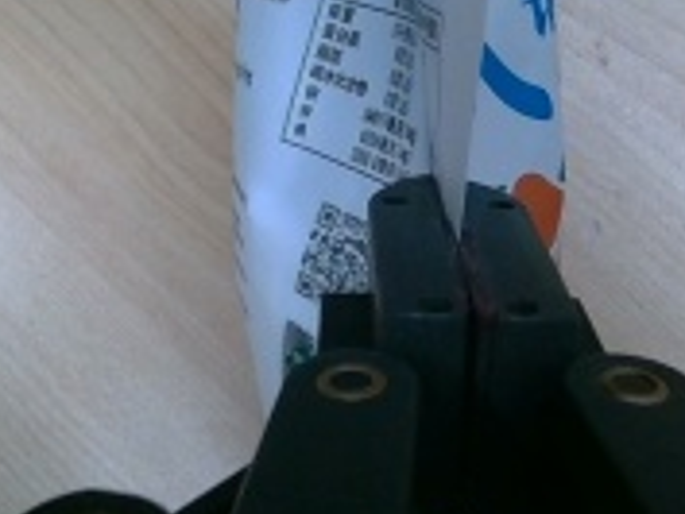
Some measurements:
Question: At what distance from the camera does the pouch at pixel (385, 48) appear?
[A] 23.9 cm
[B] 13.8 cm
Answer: [B] 13.8 cm

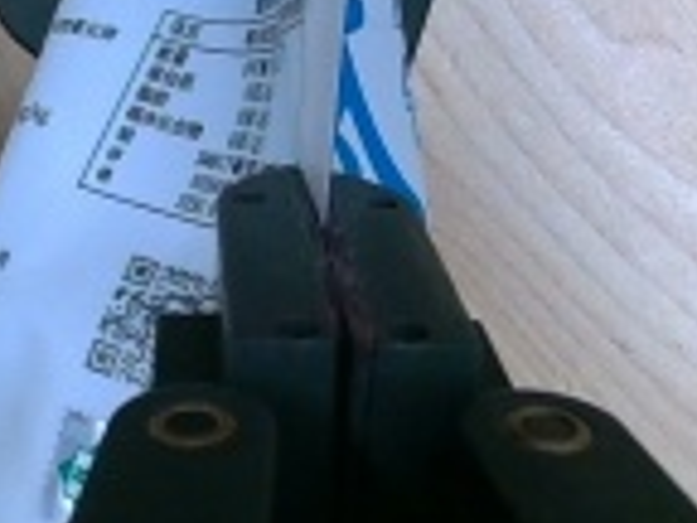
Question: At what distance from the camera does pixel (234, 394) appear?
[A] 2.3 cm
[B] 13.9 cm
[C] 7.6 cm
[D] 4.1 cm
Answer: [C] 7.6 cm

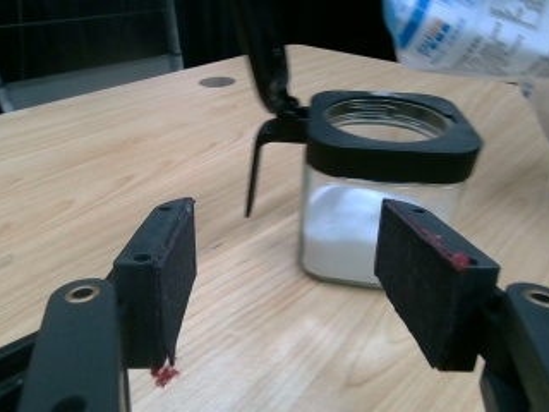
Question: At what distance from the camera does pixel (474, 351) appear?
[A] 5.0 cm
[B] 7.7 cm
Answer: [B] 7.7 cm

